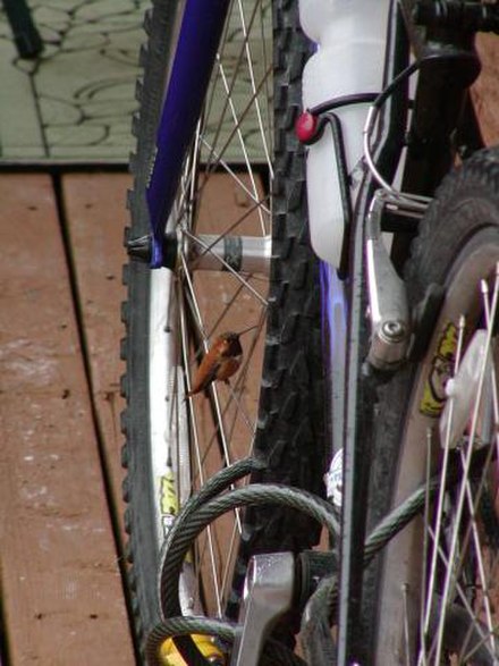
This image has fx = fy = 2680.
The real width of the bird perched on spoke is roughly 0.03 meters.
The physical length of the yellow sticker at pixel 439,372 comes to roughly 0.06 meters.
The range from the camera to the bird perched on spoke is 2.36 meters.
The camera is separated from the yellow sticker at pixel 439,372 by 1.81 meters.
